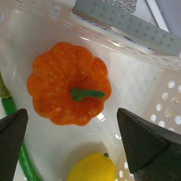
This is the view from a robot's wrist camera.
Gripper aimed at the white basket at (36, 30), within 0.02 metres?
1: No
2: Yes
1

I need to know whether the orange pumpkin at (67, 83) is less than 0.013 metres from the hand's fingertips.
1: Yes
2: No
2

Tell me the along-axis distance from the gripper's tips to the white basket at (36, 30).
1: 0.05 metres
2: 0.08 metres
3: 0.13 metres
2

